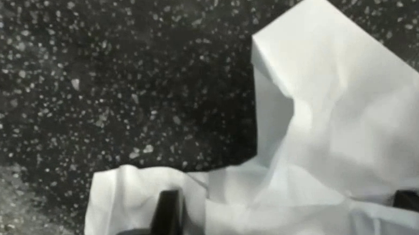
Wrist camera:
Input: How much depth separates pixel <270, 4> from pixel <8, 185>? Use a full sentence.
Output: How much farther pixel <8, 185> is than pixel <270, 4> from the camera: 40 mm.
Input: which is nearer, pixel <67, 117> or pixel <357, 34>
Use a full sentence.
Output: Of pixel <67, 117> and pixel <357, 34>, the one in front from the camera's view is pixel <357, 34>.
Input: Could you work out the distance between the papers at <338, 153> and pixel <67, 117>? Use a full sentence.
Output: Taking depth into account, the papers at <338, 153> and pixel <67, 117> are 112 mm apart.
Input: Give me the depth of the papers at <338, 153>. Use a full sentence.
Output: From the viewpoint of this photo, the papers at <338, 153> are 148 mm away.
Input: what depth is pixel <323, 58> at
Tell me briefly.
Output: The distance between the lens and pixel <323, 58> is 145 mm.
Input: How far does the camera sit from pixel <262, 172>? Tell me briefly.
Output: Judging by eye, pixel <262, 172> is 155 mm from the camera.
